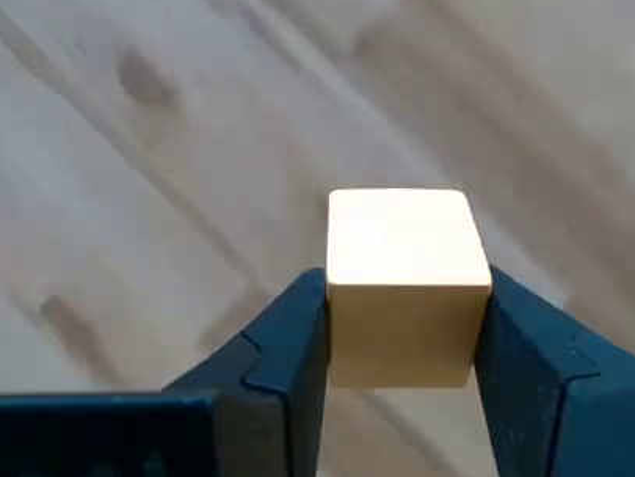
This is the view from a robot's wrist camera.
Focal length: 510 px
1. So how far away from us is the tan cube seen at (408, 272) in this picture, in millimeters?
90 mm
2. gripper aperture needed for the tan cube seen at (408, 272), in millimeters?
28 mm
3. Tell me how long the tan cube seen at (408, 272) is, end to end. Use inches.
1.6 in
